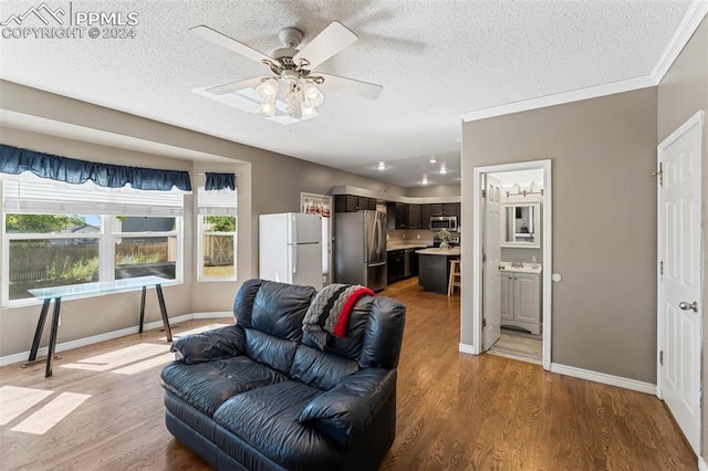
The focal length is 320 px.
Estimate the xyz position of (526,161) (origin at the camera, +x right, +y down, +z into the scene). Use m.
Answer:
(1.75, -0.75, 3.25)

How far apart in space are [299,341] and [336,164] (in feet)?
15.4

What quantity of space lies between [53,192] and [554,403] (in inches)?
216

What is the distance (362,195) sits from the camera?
719 centimetres

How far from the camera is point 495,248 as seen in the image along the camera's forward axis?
3.88m

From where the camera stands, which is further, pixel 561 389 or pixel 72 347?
pixel 72 347

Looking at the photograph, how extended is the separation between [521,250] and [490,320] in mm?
1537

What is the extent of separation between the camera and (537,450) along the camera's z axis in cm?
204

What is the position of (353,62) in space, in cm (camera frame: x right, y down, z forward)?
(0, -131, 242)

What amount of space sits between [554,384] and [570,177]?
192cm

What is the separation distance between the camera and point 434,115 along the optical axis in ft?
11.8

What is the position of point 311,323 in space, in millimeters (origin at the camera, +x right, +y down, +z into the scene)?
(-286, 591, 2145)

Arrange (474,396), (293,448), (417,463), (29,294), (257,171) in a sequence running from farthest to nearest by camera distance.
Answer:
(257,171), (29,294), (474,396), (417,463), (293,448)

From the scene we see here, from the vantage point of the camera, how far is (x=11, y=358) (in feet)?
10.9

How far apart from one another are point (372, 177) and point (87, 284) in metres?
6.12

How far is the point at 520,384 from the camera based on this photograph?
2.90 meters

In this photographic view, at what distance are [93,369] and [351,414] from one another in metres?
3.19

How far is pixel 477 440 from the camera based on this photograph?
2135 millimetres

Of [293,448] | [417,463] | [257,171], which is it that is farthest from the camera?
[257,171]

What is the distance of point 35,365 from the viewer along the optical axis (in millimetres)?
3289

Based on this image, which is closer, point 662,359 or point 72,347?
point 662,359

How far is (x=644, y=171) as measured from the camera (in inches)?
107

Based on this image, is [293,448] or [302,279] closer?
[293,448]
